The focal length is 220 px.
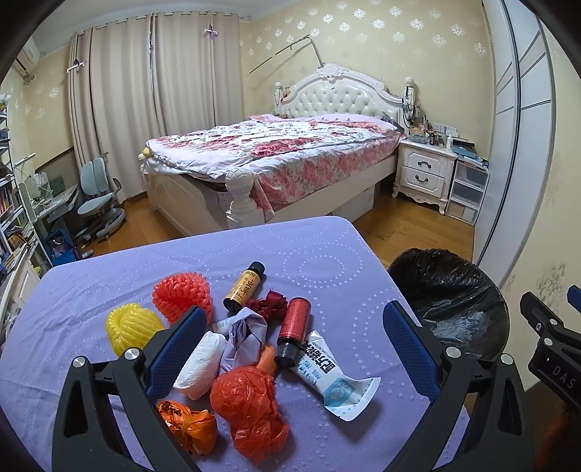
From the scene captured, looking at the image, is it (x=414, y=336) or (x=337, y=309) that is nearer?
(x=414, y=336)

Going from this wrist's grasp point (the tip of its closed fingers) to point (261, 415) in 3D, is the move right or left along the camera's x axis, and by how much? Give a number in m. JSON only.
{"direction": "left", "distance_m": 0.020}

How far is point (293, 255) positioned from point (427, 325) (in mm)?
328

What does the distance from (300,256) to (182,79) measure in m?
3.156

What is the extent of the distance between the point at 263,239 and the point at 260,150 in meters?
0.665

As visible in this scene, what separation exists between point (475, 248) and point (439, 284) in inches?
51.45

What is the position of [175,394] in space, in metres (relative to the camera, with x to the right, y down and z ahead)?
(-0.110, 0.141, 0.153)

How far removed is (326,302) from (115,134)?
2.960 metres

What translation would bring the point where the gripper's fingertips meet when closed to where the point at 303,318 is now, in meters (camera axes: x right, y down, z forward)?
(0.011, 0.036, 0.073)

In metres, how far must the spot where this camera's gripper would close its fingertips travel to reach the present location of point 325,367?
0.074

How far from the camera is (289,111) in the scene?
2.647 meters

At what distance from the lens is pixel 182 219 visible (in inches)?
55.35

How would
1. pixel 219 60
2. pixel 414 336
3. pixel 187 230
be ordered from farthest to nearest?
pixel 219 60, pixel 187 230, pixel 414 336

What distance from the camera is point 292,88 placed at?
8.065 feet

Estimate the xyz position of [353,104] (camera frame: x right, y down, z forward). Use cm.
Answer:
(67.3, -153.7, 204.2)

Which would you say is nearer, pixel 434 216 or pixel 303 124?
pixel 434 216

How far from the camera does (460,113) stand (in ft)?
4.525

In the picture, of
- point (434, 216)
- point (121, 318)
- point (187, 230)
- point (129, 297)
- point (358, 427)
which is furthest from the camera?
point (434, 216)

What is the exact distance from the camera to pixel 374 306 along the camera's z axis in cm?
22.7

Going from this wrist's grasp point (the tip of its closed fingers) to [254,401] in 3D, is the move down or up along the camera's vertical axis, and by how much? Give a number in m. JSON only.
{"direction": "down", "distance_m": 0.067}

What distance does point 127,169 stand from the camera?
2.104m

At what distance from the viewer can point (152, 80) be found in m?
1.773

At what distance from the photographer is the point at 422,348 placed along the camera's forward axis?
69 millimetres

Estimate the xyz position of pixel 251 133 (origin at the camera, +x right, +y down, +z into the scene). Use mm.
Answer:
(-300, -813, 1474)

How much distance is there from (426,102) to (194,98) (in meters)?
2.820

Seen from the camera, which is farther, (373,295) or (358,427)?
(373,295)

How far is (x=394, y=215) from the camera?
166.8 centimetres
